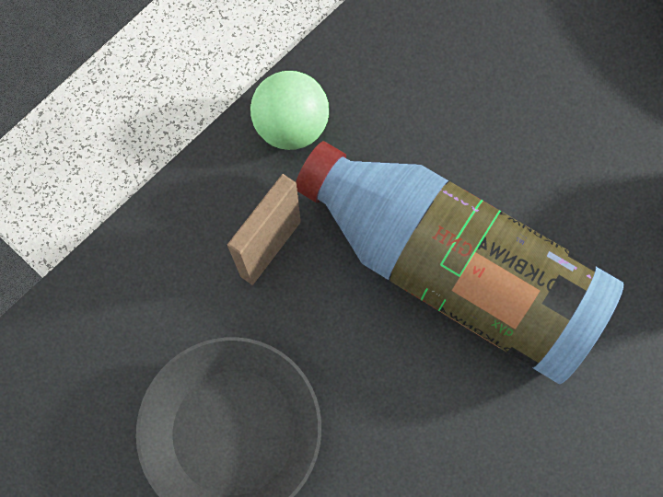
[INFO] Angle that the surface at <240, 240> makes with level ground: 0 degrees
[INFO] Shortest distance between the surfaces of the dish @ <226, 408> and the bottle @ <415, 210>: 61 mm
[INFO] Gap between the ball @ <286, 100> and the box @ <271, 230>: 32 mm
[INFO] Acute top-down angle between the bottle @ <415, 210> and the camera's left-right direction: 33 degrees
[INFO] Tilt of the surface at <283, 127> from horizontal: 51 degrees
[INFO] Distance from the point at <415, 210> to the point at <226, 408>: 141 mm
